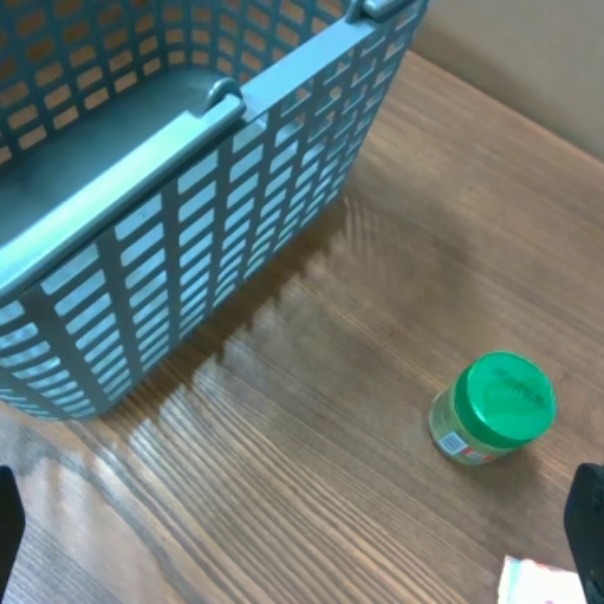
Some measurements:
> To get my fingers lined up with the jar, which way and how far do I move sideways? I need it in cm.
13.6 cm right
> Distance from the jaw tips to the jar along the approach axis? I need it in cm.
roughly 23.3 cm
